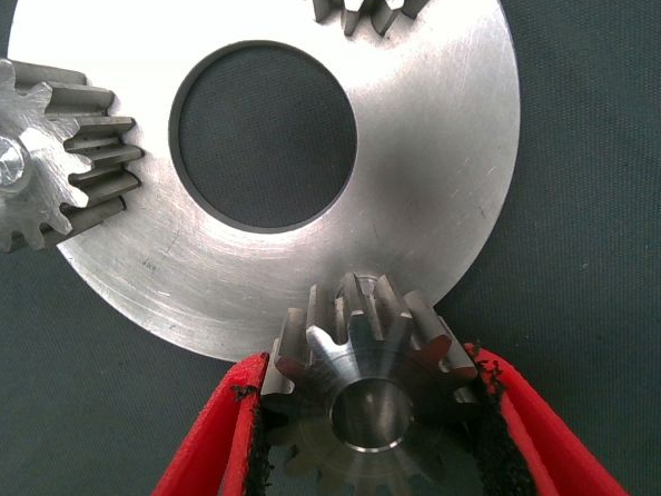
Would pixel 217,298 be more than 70 mm from the camera in this shot? Yep
Does pixel 398,403 appear deeper in the image than the disc at 434,156? Nope
Please estimate how far the disc at 434,156 lies from pixel 28,204. 101 mm
